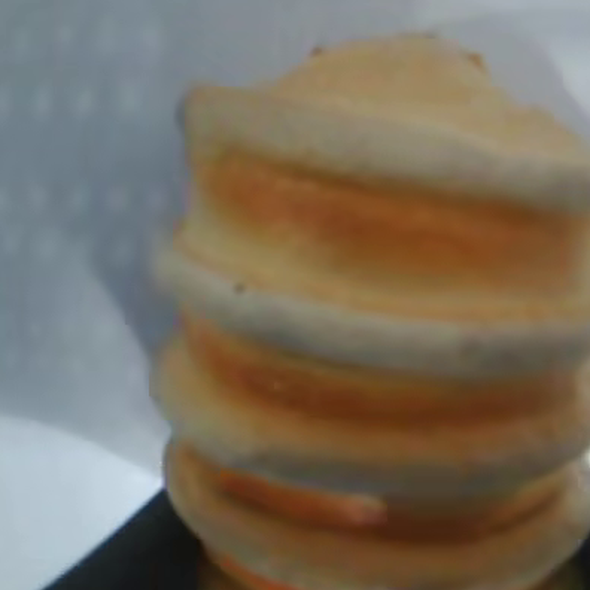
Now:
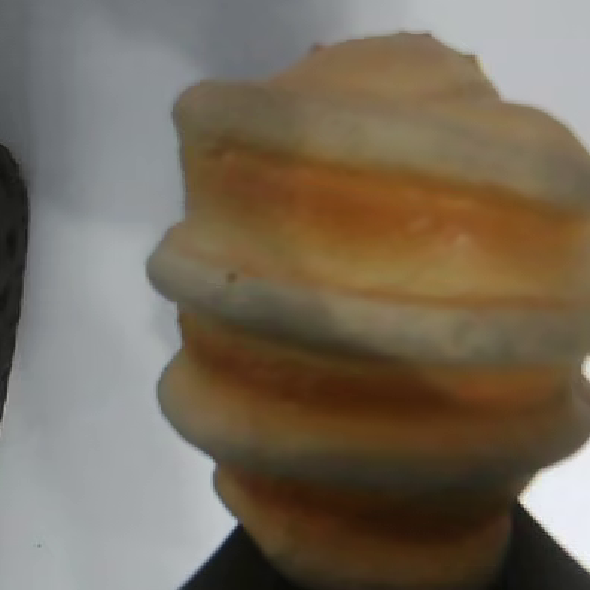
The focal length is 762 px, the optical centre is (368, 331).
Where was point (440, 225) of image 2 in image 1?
moved
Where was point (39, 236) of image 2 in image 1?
out of view
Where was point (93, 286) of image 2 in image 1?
out of view
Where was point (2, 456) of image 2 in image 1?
out of view
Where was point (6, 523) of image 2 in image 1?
out of view
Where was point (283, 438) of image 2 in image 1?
moved
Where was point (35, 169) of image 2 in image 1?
out of view
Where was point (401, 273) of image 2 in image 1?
moved
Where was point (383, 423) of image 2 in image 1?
moved
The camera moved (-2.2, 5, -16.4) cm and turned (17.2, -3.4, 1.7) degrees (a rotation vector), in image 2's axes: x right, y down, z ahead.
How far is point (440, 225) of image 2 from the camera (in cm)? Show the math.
Same point in image 1: it moved, so can't triangulate
Depth ≈ 7.4 cm
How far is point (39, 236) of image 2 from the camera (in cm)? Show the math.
Same point in image 1: out of view, so can't triangulate
Depth ≈ 29.1 cm
